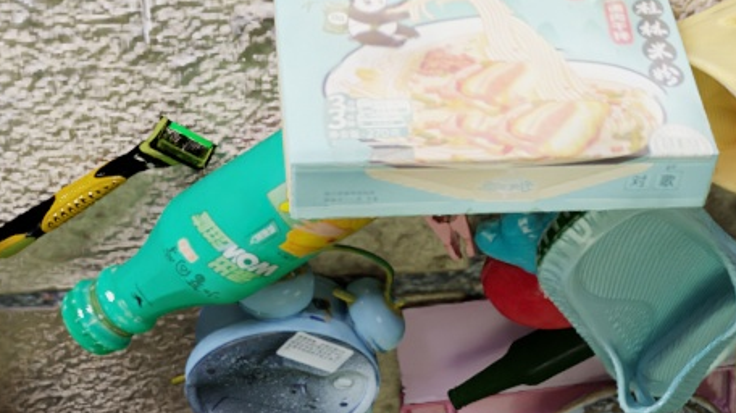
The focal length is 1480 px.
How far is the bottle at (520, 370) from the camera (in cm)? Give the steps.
Opposite edges: (450, 401), (580, 335)
True size ≈ 9.3 cm
Apparent size = √((580 - 450)² + (401 - 335)²) = 146 px
Distance = focal length × true size / apparent size = 1480 × 9.3 / 146 = 94.3 cm
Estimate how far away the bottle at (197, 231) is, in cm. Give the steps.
Opposite edges: (64, 322), (368, 219)
True size ≈ 17.6 cm
Apparent size = √((368 - 64)² + (322 - 219)²) = 321 px
Distance = focal length × true size / apparent size = 1480 × 17.6 / 321 = 81.1 cm
